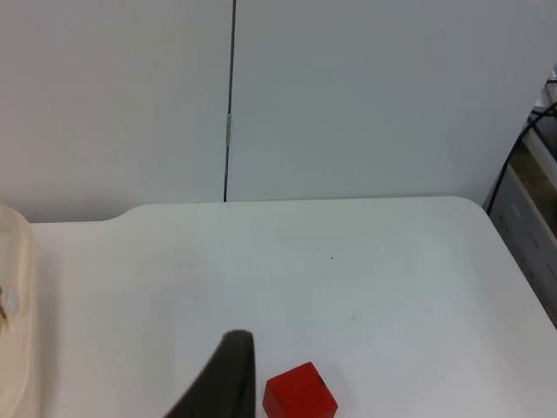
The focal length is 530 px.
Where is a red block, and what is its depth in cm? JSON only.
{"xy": [300, 393], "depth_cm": 48.9}
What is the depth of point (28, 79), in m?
0.562
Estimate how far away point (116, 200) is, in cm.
70.9
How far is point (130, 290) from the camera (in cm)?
61.4
